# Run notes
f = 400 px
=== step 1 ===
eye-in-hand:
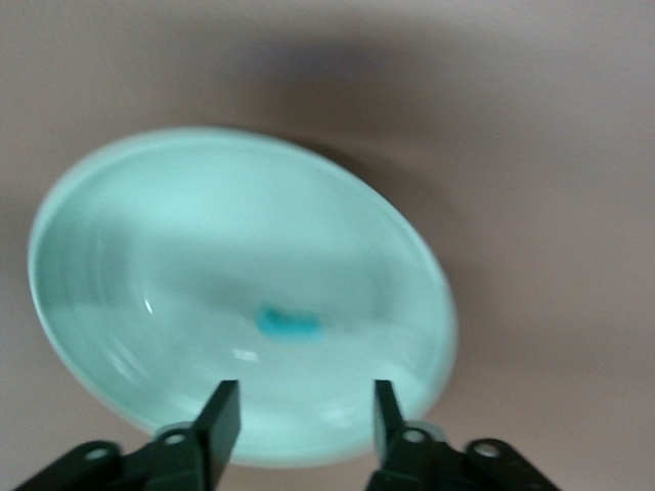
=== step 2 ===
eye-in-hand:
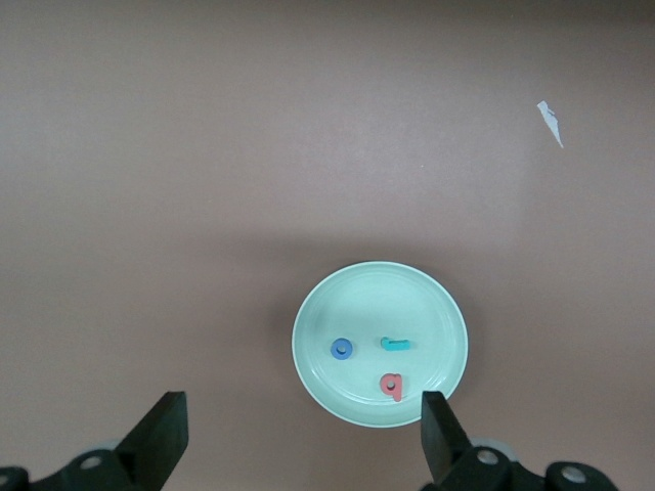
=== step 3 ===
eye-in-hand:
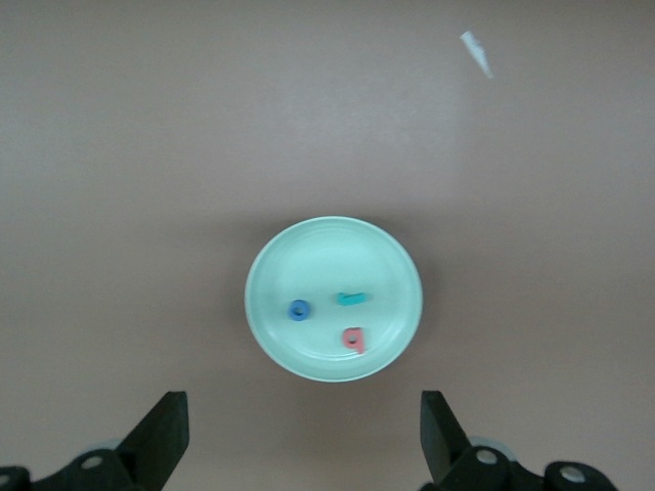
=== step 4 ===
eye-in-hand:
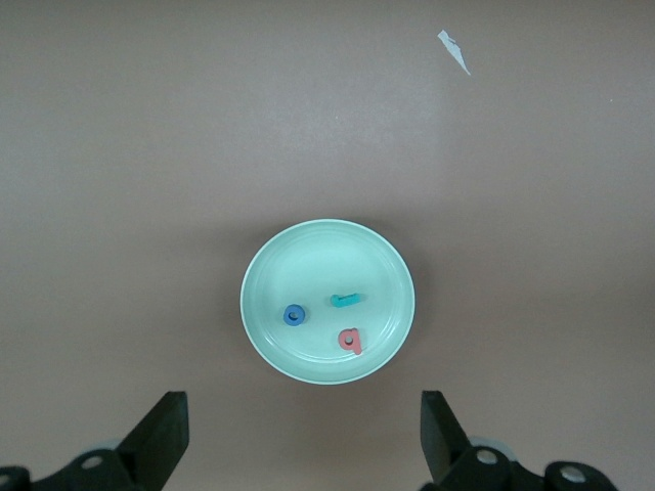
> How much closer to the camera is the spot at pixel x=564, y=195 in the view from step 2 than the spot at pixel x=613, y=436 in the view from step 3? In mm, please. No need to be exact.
74 mm
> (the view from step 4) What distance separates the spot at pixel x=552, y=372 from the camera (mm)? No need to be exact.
500 mm
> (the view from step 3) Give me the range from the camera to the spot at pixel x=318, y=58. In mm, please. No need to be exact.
417 mm
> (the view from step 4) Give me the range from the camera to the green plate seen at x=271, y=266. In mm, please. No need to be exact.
456 mm
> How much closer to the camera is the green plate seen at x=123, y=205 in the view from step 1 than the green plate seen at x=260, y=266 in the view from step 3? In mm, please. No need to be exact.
270 mm
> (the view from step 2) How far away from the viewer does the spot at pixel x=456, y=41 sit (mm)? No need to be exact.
419 mm
